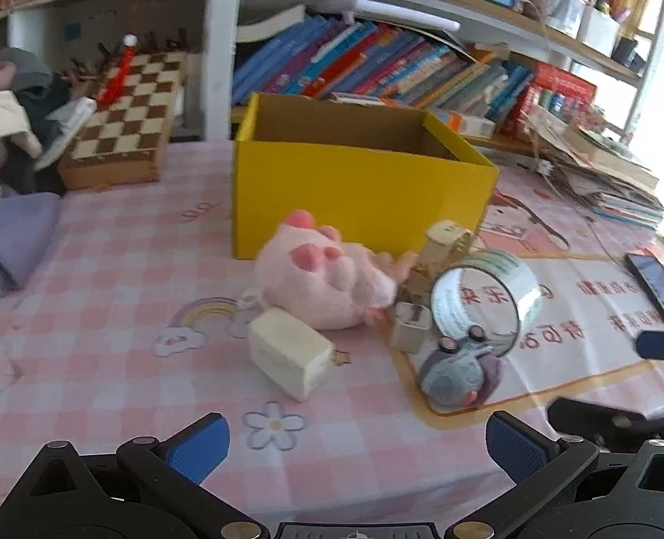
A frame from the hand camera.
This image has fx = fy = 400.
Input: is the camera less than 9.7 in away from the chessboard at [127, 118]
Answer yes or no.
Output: no
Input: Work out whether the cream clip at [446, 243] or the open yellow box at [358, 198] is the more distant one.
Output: the open yellow box
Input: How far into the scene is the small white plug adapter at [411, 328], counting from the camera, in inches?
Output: 11.4 in
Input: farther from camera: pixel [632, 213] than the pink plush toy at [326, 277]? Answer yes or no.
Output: yes
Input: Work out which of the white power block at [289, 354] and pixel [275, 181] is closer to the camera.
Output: the white power block at [289, 354]
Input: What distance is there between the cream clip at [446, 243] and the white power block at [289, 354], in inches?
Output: 5.7 in
